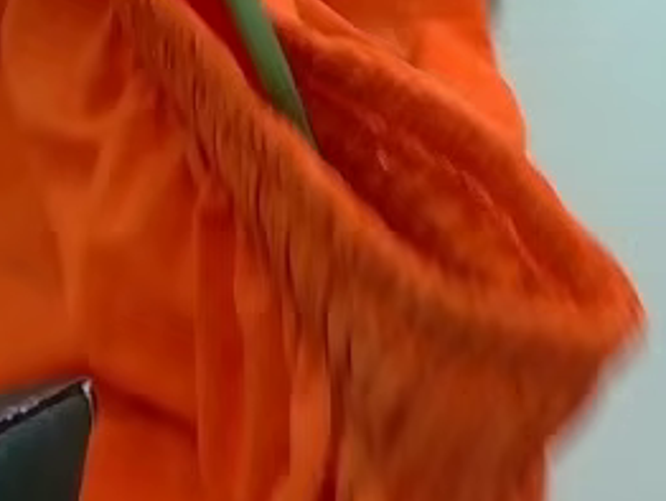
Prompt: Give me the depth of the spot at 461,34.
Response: About 23.4 centimetres

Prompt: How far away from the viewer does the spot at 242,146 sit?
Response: About 13.6 centimetres

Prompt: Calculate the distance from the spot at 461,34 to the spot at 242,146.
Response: About 11.2 centimetres

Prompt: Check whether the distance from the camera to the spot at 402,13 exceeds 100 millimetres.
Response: Yes

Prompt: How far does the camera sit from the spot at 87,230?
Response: About 17.3 centimetres

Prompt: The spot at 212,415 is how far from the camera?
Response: About 15.4 centimetres

